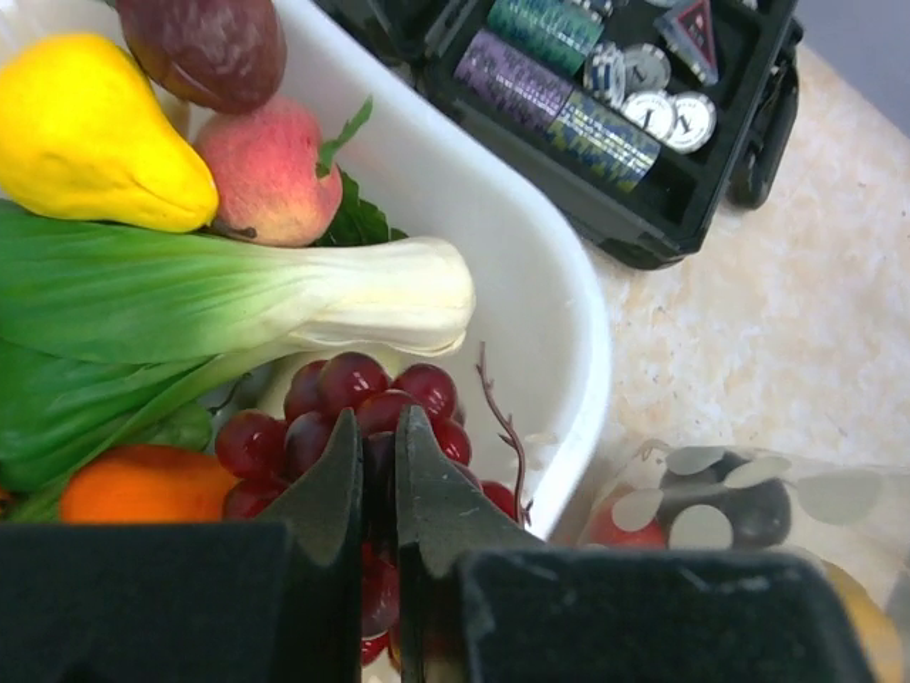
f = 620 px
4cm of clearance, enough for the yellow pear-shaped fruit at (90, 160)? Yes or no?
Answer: No
